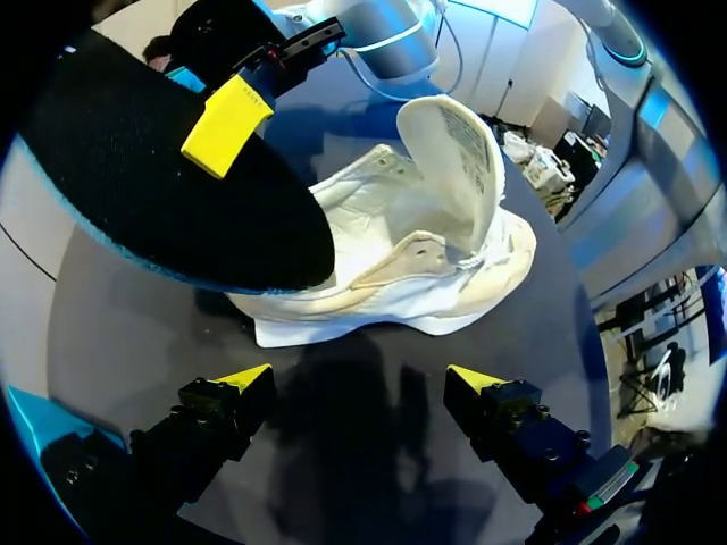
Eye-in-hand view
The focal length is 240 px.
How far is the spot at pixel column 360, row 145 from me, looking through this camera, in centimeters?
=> 32.0 centimeters
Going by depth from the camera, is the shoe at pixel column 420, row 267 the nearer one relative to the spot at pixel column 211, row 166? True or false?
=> false
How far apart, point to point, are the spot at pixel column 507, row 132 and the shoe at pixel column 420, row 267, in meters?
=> 2.435 meters
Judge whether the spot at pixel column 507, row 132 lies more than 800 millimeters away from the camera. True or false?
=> true
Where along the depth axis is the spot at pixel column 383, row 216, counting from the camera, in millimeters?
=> 182 millimeters
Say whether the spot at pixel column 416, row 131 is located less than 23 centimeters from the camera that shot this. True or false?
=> true
